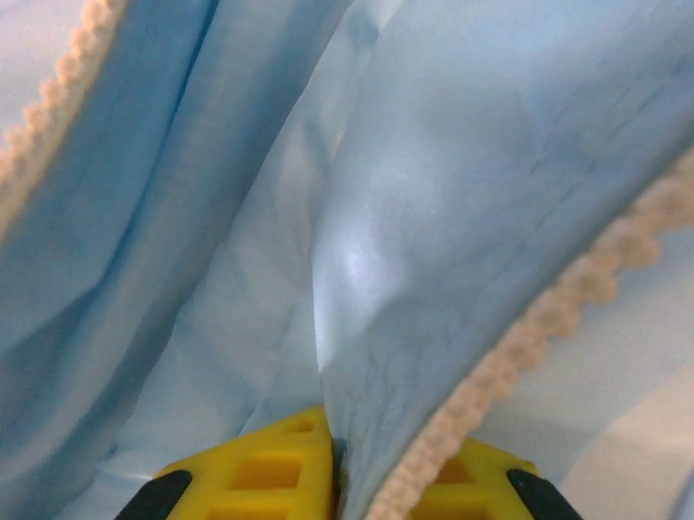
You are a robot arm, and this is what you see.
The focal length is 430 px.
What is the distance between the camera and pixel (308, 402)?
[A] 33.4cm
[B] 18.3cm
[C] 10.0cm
C

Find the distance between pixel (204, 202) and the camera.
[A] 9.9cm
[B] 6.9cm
A

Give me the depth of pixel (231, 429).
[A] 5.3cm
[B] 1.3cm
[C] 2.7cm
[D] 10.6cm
D

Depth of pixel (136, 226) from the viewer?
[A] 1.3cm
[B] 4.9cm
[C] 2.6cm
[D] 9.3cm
D

